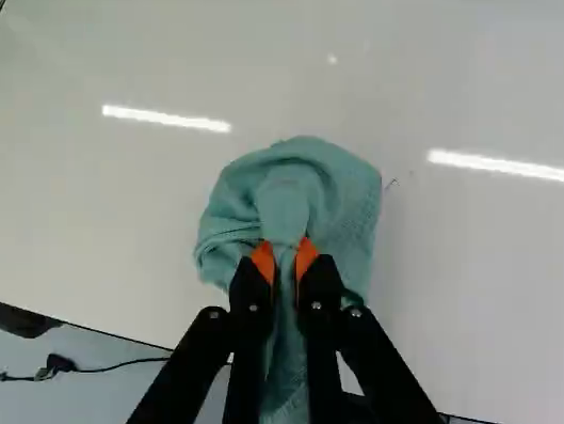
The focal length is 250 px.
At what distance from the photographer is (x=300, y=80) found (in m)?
0.294

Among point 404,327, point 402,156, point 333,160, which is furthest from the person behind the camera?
point 402,156

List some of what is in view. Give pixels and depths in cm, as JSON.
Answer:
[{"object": "green towel", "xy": [342, 206], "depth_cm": 16.4}, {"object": "counter", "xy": [93, 216], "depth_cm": 29.7}]

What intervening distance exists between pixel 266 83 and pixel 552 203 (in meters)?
0.324

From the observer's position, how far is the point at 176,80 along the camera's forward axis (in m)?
0.313

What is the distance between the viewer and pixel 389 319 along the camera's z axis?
244 mm

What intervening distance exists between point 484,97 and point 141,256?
0.411m

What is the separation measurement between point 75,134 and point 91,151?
0.116ft

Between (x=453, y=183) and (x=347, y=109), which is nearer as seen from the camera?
(x=453, y=183)

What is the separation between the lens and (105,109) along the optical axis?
1.040 feet

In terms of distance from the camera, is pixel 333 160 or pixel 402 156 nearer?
pixel 333 160

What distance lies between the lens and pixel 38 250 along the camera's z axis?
297 mm

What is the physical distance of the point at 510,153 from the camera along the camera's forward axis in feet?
0.832

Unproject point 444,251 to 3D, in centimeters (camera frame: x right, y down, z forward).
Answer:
(15.8, 3.8, 24.8)

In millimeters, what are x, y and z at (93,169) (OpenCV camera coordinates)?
(-229, -52, 306)

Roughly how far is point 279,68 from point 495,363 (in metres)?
0.372

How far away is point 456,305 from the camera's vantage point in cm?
23.9

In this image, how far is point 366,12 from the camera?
0.297m
